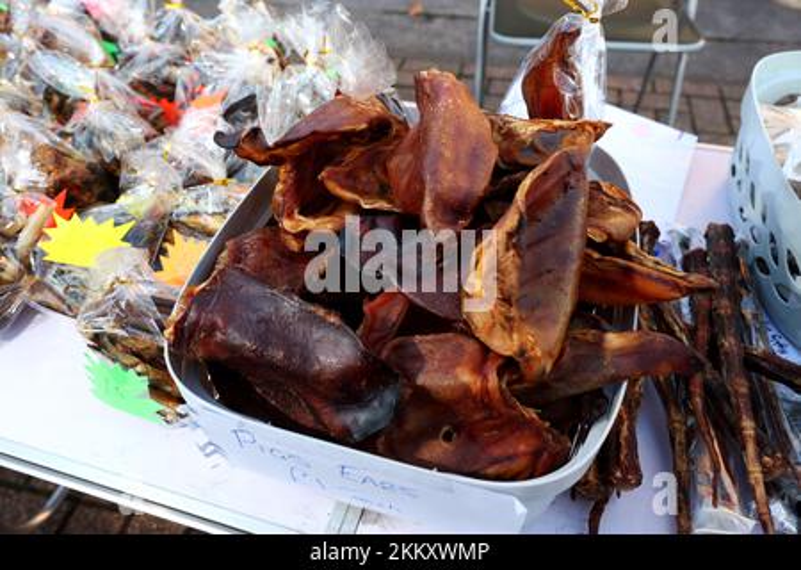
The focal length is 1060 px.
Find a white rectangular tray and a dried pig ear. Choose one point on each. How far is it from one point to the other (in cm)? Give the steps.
White rectangular tray: pixel (362, 465), depth ≈ 74.0 cm
Dried pig ear: pixel (533, 266), depth ≈ 72.2 cm
Difference across the image ≈ 18.2 cm
Depth difference = 74.0 - 72.2 = 1.8 cm
Distance = √(difference across the image² + depth difference²) = √(18.2² + 1.8²) = 18.3 cm
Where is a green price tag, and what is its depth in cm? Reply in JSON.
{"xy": [121, 389], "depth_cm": 93.7}
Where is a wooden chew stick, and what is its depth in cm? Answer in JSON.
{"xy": [736, 357], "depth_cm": 89.6}
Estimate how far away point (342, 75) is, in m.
1.164
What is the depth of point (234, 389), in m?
0.779
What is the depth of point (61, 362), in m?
1.007
